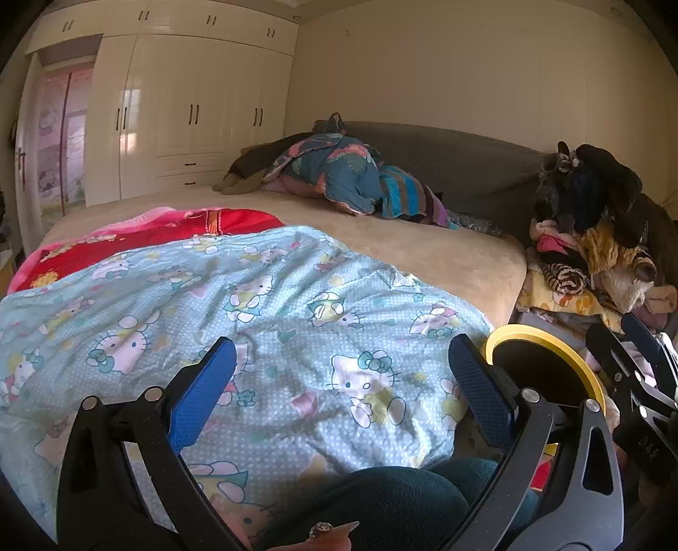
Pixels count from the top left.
Operator: need distance the light blue cartoon blanket located at (263, 305) to pixel (507, 363)
Answer in centimeters. If it isn't there, say "missing".
Robot: Around 44.4 cm, point to point.
Operator: Judging by depth only, is pixel (445, 306) nearer to the viewer than pixel (192, 316)? Yes or no?
Robot: No.
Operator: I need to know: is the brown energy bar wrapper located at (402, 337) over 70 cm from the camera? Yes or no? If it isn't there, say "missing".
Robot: missing
Operator: Based on this photo, what's the distance between pixel (325, 214) and pixel (166, 333)? Answer in centimeters.
Robot: It comes to 95.4 cm.
